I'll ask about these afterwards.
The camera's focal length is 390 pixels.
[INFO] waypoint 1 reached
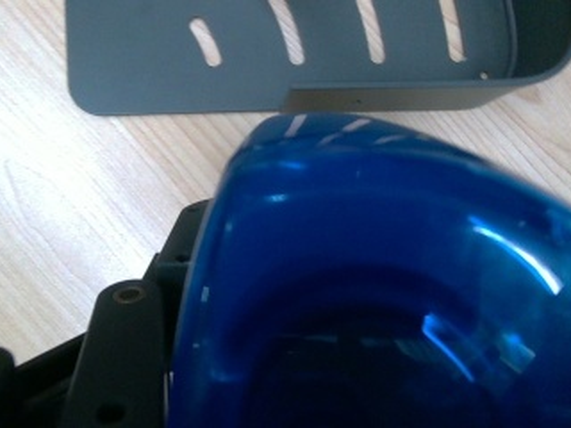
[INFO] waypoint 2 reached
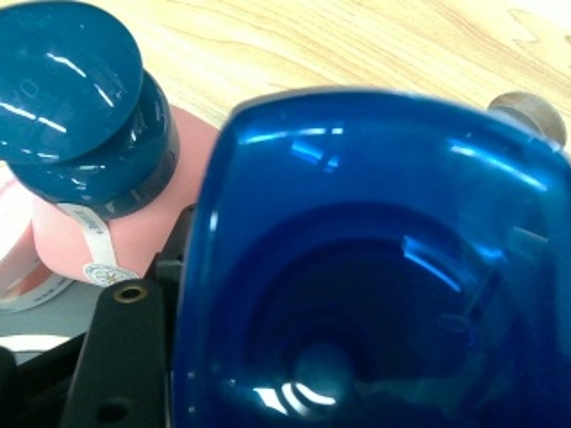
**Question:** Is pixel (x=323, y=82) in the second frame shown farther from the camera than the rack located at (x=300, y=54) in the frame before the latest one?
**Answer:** Yep.

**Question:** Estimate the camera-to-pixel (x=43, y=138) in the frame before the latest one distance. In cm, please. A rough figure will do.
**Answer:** 18 cm.

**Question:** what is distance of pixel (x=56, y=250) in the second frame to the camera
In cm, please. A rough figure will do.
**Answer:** 12 cm.

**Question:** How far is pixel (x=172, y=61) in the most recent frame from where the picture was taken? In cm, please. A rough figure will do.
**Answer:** 23 cm.

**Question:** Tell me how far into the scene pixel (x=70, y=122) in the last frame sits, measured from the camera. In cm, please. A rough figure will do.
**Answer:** 6 cm.

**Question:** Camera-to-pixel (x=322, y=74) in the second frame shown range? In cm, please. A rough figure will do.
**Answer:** 24 cm.

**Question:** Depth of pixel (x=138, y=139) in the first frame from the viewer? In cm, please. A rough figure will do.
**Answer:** 18 cm.

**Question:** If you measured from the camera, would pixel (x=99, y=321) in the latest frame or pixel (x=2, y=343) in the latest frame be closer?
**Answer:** Pixel (x=99, y=321) in the latest frame.

